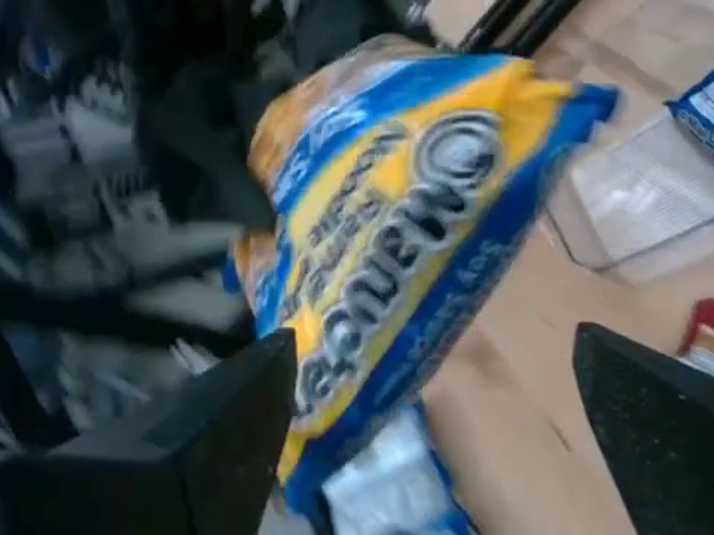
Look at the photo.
> In three-dimensional space, how far apart are point (441,229) and point (200,146)?
123 mm
> How far away does point (588,176) sit from the point where this was shot?
386 mm
> How far from the camera would you say point (625,259) is?
348 mm
> How much distance separates the camera from point (441,229)?
113 mm
> Which is farther from the spot the photo was taken from, point (317,367) or point (200,146)?
Point (200,146)
> Guess how far point (347,217) is from the lens.
130 mm
> Depth to point (644,306), please.
330 mm
